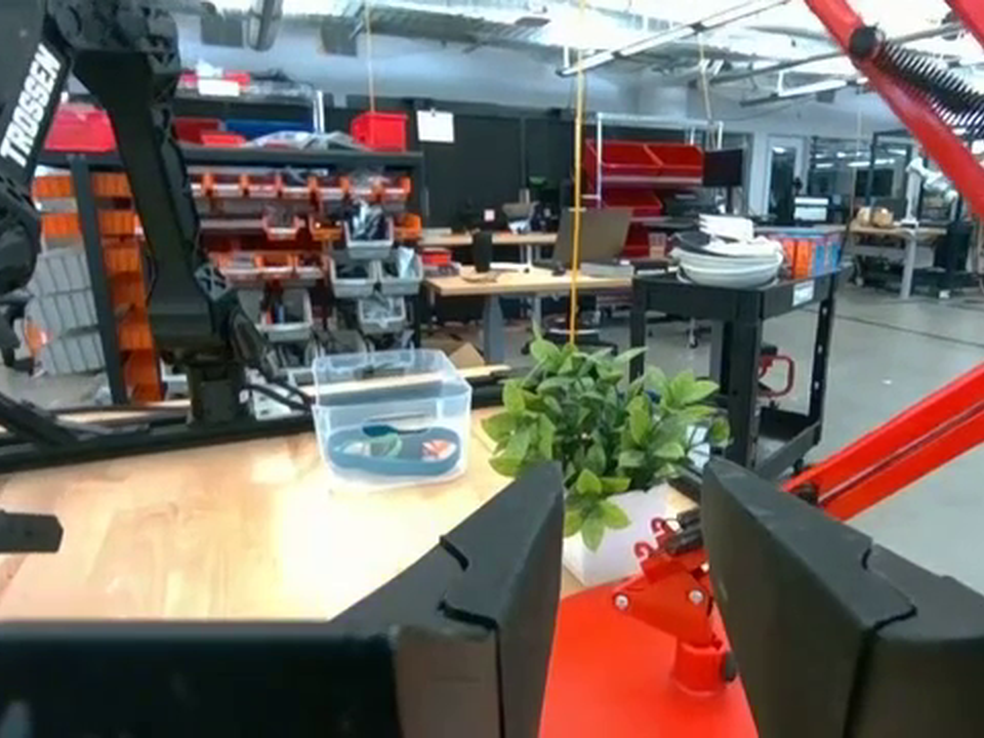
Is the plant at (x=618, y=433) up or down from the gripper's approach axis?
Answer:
Go down.
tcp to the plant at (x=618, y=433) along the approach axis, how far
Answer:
The plant at (x=618, y=433) is 26.2 centimetres ahead.
